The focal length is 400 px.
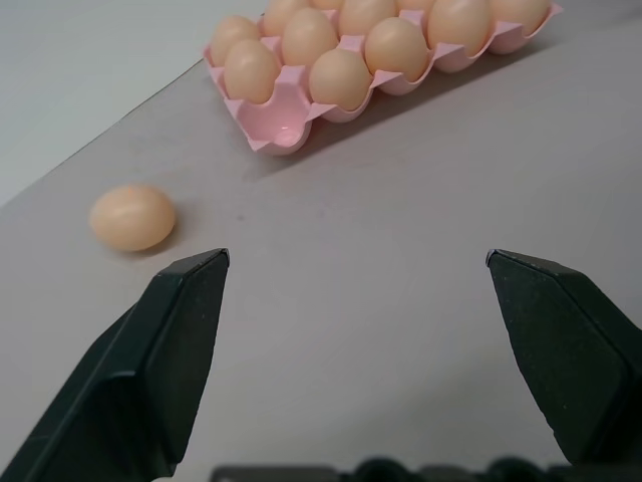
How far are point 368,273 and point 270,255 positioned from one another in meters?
0.06

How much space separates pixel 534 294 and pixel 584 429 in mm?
27

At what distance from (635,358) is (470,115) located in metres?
0.23

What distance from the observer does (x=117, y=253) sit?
242 mm

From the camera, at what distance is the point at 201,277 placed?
0.08 meters

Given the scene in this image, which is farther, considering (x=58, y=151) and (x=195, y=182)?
(x=58, y=151)

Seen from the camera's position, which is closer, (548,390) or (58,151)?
(548,390)

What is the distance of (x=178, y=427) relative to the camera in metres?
0.07

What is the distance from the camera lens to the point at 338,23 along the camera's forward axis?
0.28m

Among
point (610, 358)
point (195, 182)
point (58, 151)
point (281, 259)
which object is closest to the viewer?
point (610, 358)

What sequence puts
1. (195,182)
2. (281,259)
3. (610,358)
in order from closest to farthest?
1. (610,358)
2. (281,259)
3. (195,182)

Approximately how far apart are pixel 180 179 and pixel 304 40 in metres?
0.12

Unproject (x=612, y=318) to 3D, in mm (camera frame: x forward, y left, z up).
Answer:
(67, -50, -13)

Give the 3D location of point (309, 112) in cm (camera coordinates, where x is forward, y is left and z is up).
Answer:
(25.6, 0.8, 8.4)

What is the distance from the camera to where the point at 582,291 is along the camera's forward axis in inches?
2.88

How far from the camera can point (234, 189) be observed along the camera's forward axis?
0.841 feet

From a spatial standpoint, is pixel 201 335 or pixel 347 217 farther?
pixel 347 217

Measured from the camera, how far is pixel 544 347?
0.08 meters

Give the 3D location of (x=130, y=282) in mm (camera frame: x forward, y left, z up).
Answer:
(229, 111, -23)

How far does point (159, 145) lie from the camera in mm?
295

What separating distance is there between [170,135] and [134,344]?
0.891ft

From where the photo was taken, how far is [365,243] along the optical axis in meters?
0.21

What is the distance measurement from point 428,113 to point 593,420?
0.23m
